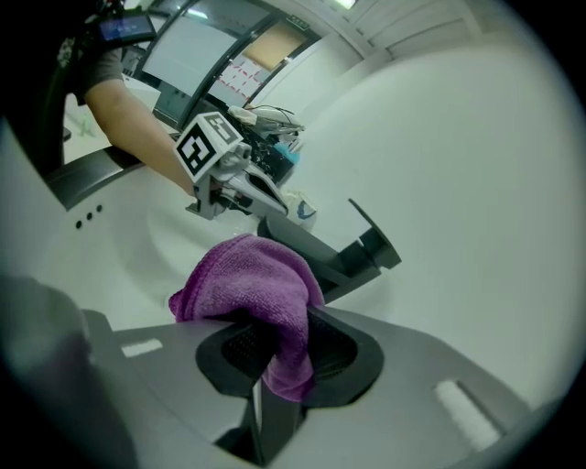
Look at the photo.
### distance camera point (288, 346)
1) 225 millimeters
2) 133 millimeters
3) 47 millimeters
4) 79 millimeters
4

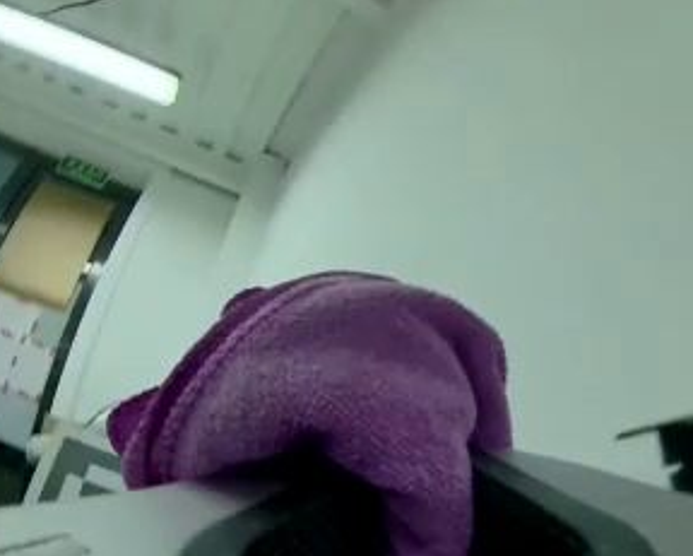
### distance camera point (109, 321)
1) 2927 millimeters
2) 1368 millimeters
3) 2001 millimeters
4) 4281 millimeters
3

